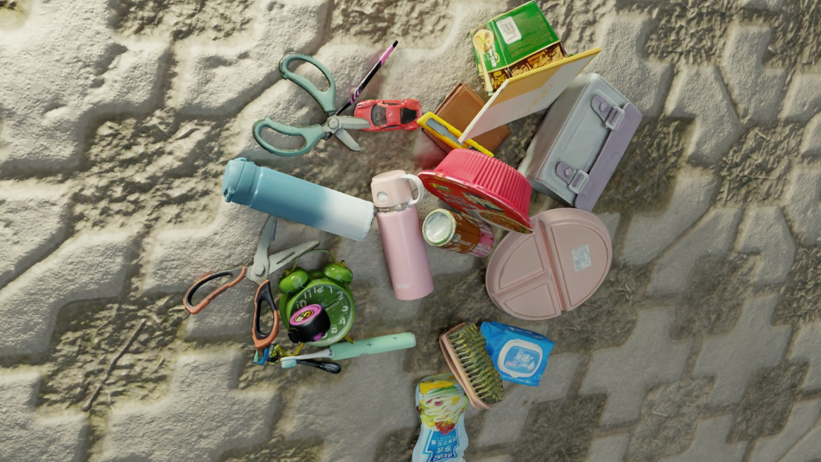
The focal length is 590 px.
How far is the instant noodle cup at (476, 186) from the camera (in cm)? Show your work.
Edge pixels: (418, 174), (531, 223)
Actual size across the line of sight ≈ 18.6 cm
Size in the image = √((531 - 418)² + (223 - 174)²) = 123 px
Depth = focal length · actual size / size in the image = 590 · 18.6 / 123 = 89.2 cm
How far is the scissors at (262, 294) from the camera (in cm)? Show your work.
Edge pixels: (319, 243), (258, 352)
Actual size across the line of sight ≈ 18.2 cm
Size in the image = √((319 - 258)² + (352 - 243)²) = 125 px
Depth = focal length · actual size / size in the image = 590 · 18.2 / 125 = 85.9 cm
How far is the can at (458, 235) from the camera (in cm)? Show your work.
Edge pixels: (422, 222), (493, 246)
Actual size across the line of sight ≈ 11.7 cm
Size in the image = √((493 - 422)² + (246 - 222)²) = 75 px
Depth = focal length · actual size / size in the image = 590 · 11.7 / 75 = 92.0 cm
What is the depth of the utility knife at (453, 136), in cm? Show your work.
Edge pixels: (426, 112), (492, 157)
Actual size across the line of sight ≈ 12.3 cm
Size in the image = √((492 - 426)² + (157 - 112)²) = 80 px
Depth = focal length · actual size / size in the image = 590 · 12.3 / 80 = 90.7 cm
